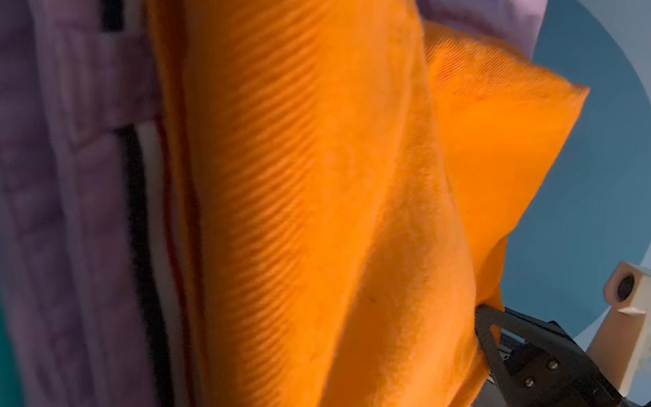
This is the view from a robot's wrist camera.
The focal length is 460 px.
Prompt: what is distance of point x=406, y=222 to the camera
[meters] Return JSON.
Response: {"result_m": 0.11}

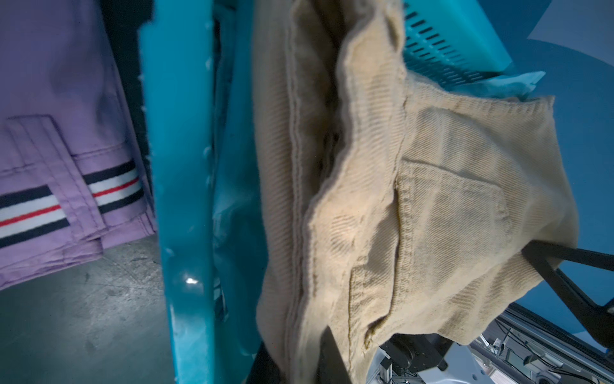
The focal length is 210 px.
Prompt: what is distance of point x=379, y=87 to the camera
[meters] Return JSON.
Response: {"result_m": 0.06}

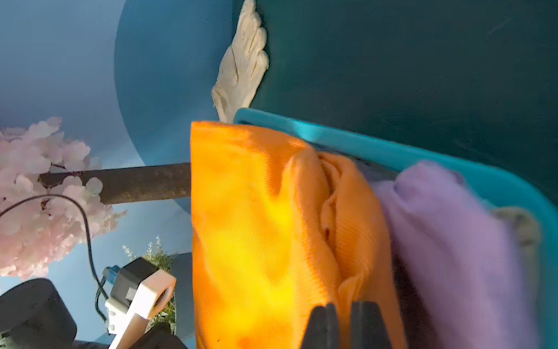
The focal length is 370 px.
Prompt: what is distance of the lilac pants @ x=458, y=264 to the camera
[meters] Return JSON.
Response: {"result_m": 0.12}

